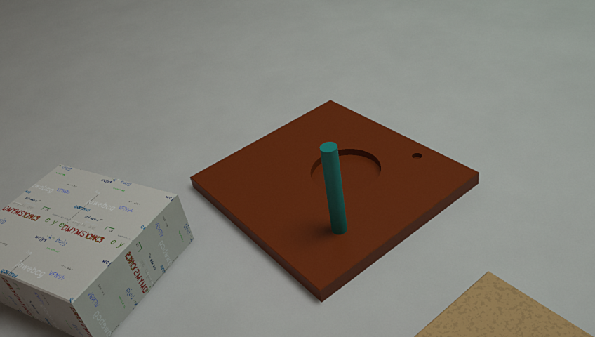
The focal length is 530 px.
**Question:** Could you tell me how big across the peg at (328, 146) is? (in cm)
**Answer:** 0.9 cm

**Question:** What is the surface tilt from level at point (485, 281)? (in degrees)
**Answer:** 1 degree

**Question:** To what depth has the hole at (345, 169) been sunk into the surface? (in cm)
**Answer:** 0.5 cm

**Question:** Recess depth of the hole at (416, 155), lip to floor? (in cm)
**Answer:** 0.3 cm

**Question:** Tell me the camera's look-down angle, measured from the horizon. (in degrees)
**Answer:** 37 degrees

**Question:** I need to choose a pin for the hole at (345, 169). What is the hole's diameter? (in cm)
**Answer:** 4.6 cm

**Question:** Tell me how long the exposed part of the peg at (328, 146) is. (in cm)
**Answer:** 5.8 cm

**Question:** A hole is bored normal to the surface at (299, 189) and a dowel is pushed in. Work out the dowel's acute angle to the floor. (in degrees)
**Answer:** 90 degrees

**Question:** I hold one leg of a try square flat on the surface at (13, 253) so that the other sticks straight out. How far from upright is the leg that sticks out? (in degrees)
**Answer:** 0 degrees

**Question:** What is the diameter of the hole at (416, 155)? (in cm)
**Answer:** 0.7 cm

